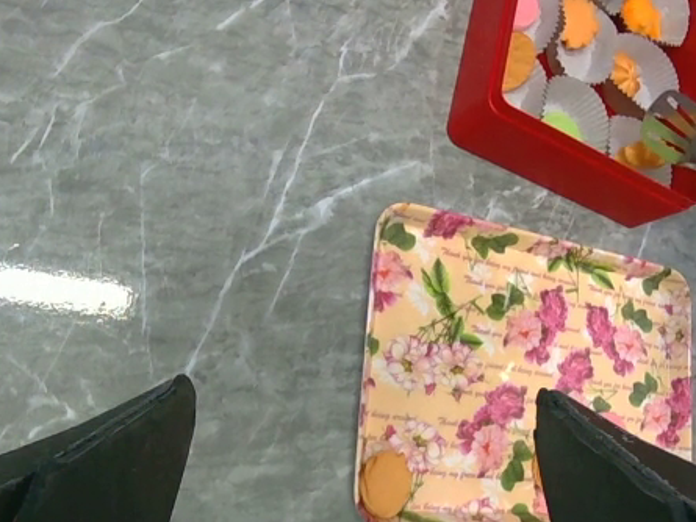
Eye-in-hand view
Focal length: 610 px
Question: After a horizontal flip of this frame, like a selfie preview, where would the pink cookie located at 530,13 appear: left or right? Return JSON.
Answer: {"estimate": "left"}

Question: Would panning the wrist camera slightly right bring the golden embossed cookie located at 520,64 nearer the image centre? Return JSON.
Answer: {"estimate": "yes"}

